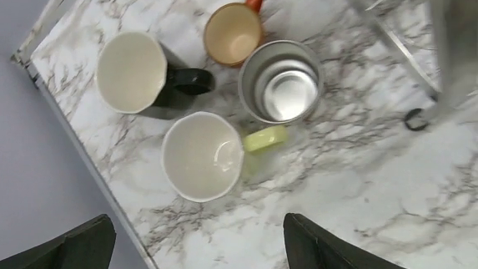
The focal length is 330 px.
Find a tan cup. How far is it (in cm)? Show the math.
Pixel: (233, 33)
Edges: (210, 56), (262, 2)
Size in pixels = sqrt((262 - 210)^2 + (56 - 2)^2) = 75 px
Actual size: about 8.1 cm
Depth = focal length * actual size / size in pixels = 330 * 8.1 / 75 = 35.6 cm
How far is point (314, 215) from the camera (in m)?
0.379
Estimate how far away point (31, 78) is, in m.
0.537
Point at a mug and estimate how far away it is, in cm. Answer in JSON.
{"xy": [141, 79], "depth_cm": 32.2}
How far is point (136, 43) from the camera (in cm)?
32.0
